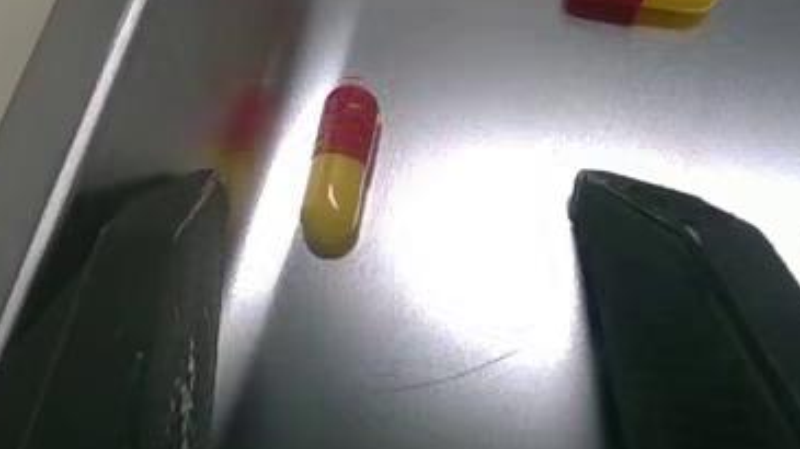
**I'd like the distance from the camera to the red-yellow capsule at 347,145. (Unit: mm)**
~108 millimetres

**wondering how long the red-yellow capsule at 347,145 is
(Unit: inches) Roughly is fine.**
~1 inch

